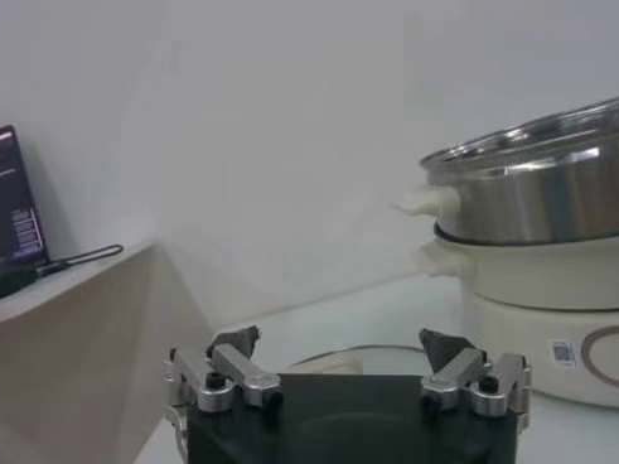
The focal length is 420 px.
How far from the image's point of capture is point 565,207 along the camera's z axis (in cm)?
29.3

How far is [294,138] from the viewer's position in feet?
2.397

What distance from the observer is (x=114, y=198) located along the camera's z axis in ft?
2.597

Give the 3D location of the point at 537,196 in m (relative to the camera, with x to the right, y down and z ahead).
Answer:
(0.171, -0.027, 0.303)

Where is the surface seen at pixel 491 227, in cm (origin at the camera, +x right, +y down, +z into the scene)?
(15.2, -0.4, 34.0)

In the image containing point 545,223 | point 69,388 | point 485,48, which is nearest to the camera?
point 545,223

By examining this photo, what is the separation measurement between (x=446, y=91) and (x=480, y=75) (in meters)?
0.060

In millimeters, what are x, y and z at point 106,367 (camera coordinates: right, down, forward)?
(-415, 277, 857)

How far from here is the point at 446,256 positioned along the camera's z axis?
396mm

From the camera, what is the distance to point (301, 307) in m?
0.759

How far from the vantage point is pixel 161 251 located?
0.798m

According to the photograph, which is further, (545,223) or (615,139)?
(545,223)

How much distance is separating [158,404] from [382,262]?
54.5 cm

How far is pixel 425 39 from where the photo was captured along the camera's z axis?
67.6cm

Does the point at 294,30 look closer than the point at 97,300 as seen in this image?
Yes

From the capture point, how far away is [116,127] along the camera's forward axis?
76.8 cm

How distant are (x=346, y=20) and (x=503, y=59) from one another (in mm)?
267

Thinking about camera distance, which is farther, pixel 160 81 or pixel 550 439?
pixel 160 81

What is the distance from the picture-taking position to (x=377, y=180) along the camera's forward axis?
72.6 cm

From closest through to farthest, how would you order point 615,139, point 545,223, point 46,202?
point 615,139 < point 545,223 < point 46,202

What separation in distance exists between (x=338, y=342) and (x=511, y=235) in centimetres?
32.6

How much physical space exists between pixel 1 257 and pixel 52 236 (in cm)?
9.0

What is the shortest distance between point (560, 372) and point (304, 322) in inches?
16.74
